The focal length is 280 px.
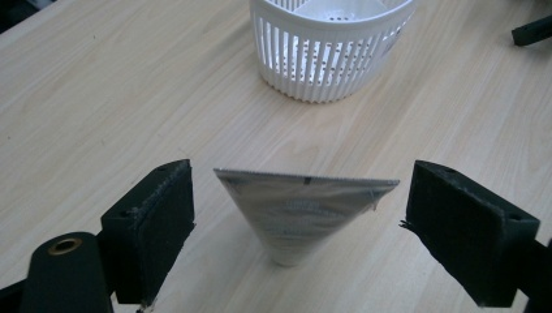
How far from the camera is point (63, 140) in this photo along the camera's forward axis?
260mm

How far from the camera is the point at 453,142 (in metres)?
0.263

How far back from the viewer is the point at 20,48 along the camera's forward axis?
309 millimetres

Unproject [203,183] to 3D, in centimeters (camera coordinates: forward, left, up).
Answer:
(24.3, 6.1, -2.3)

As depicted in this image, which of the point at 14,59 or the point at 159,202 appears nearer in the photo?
the point at 159,202

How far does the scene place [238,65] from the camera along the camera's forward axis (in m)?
0.299

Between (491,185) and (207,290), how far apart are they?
25.3 cm

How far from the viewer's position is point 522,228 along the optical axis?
0.063 meters

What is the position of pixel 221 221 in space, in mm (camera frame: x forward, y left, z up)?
(229, 43, -53)

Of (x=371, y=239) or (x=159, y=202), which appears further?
(x=371, y=239)

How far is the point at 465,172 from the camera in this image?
0.250 m

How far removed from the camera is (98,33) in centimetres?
32.0

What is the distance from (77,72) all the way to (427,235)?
34.8 centimetres

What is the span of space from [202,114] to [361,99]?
15.8cm

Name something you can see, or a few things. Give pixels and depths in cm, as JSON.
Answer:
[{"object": "white basket", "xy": [332, 44], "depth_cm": 20.2}, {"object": "silver tube", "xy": [300, 211], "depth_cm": 11.5}, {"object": "tabletop", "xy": [98, 98], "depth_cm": 28.1}]

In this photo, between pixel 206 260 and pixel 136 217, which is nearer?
pixel 136 217

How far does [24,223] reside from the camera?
8.95 inches

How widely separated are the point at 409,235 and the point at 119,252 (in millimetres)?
220
